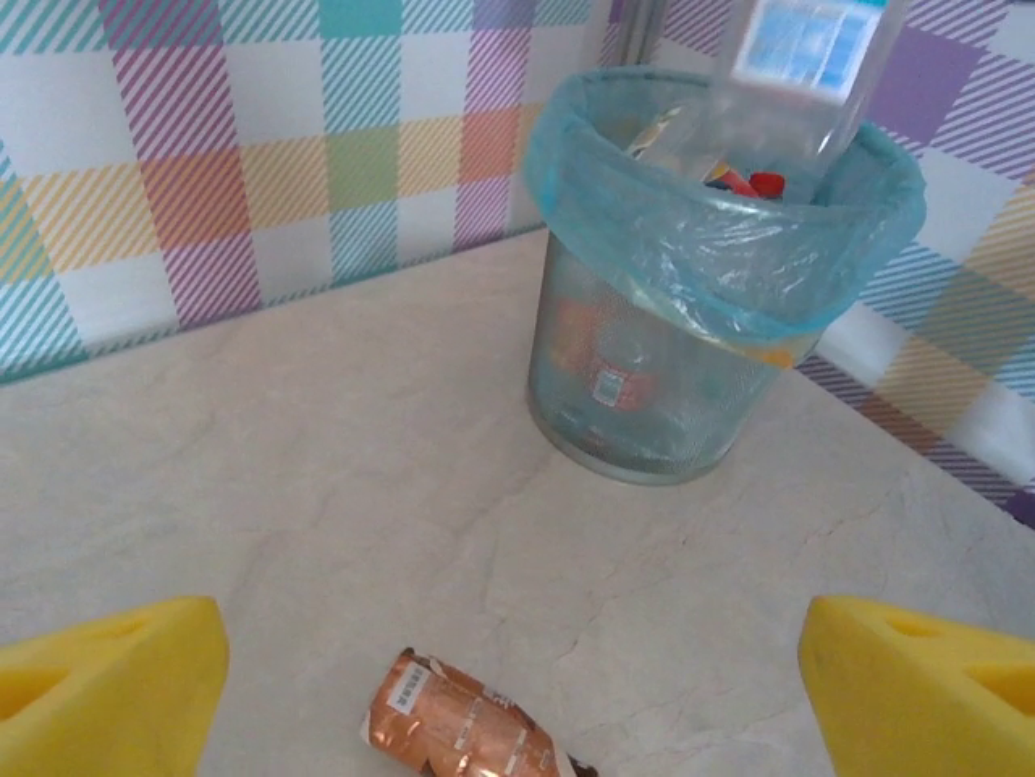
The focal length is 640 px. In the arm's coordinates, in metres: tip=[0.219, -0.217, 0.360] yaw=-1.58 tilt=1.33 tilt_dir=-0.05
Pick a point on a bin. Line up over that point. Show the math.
Bin: at (696, 292)
Where the gripper would land: below the picture
Error right in the picture ≈ 0.140 m
Error up in the picture ≈ 0.308 m
Picture right, in the arm's axes = (cos(yaw), sin(yaw)) = (cos(-1.58), sin(-1.58)) = (-0.009, -1.000)
Picture up, in the arm's axes = (-sin(yaw), cos(yaw)) = (1.000, -0.009)
Move = error right × picture right + error up × picture up = 0.140 × (-0.009, -1.000) + 0.308 × (1.000, -0.009) = (0.307, -0.143) m
Goal = tip + move = (0.219, -0.217) + (0.307, -0.143) = (0.526, -0.360) m
Distance to move = √(0.307² + (-0.143)²) = 0.339 m
Lined up before the move (within 0.02 m)? 0.339 ≥ 0.02, so no
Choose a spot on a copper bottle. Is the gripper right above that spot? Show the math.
Copper bottle: at (471, 730)
Where the gripper would land: below the picture
Error right in the picture ≈ 0.022 m
Error up in the picture ≈ 0.099 m
Picture right, in the arm's axes = (cos(yaw), sin(yaw)) = (cos(-1.58), sin(-1.58)) = (-0.009, -1.000)
Picture up, in the arm's axes = (-sin(yaw), cos(yaw)) = (1.000, -0.009)
Move = error right × picture right + error up × picture up = 0.022 × (-0.009, -1.000) + 0.099 × (1.000, -0.009) = (0.099, -0.023) m
Goal = tip + move = (0.219, -0.217) + (0.099, -0.023) = (0.318, -0.240) m
Distance to move = √(0.099² + (-0.023)²) = 0.102 m
Lined up (within 0.02 m)? 0.102 ≥ 0.02, so no
